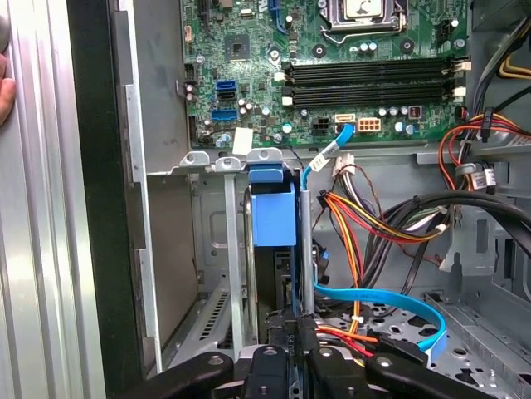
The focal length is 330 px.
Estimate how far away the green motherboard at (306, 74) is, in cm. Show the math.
Physical span: about 23.4 cm
Opposite edges: (187, 74), (462, 74)
Span in pixels = 462 - 187 = 275 px
Distance = focal length * physical span / span in pixels = 330 * 23.4 / 275 = 28.1 cm
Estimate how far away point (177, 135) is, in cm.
27.9
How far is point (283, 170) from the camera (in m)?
0.159
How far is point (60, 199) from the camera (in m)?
0.333
